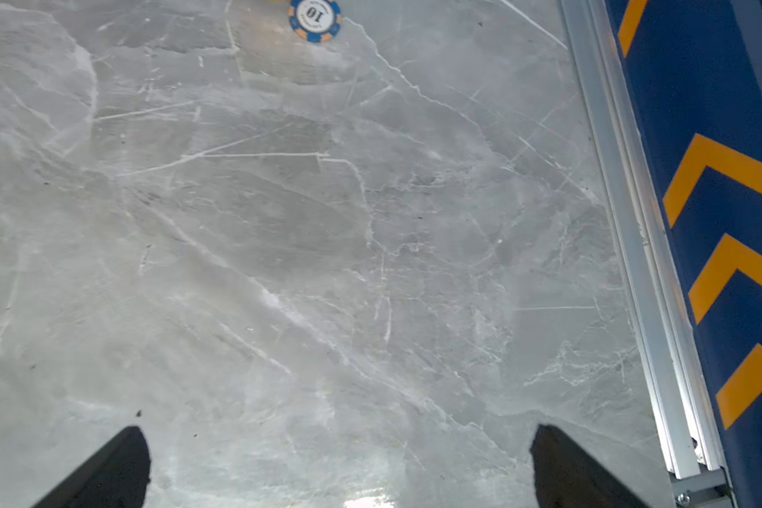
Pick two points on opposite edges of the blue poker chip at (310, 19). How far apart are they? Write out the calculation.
True span ≈ 3.9 cm
Endpoints: (293, 29), (338, 5)
Span in the image = √((338 − 293)² + (29 − 5)²) = 51 px
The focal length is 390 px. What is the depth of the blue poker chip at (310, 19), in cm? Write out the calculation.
Depth = focal length × true span ÷ span in the image = 390 × 3.9 ÷ 51 = 29.8 cm
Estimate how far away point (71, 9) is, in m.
0.27
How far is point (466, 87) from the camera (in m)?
0.31
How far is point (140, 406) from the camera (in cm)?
23.1
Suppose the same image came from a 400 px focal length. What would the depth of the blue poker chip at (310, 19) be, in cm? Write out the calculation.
Depth = focal length × true span ÷ span in the image = 400 × 3.9 ÷ 51 = 30.6 cm
